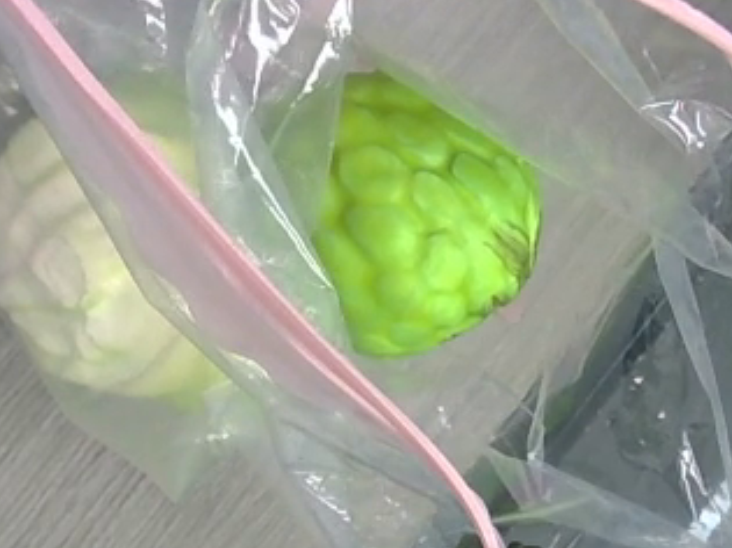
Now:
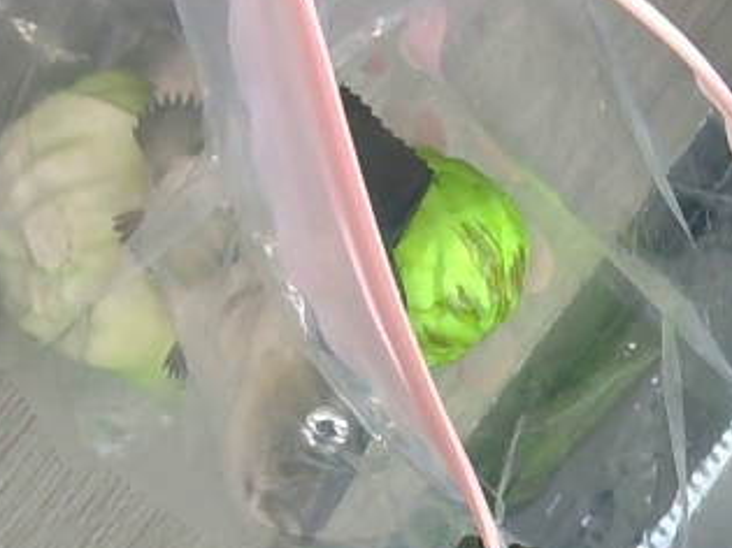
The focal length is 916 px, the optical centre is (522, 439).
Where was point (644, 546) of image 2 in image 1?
out of view
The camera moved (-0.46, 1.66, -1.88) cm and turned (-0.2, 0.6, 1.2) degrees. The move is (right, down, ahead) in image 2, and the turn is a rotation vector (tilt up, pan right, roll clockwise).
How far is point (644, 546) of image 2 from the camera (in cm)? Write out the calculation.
In image 1: out of view, so can't triangulate
Estimated depth ~ 54.0 cm
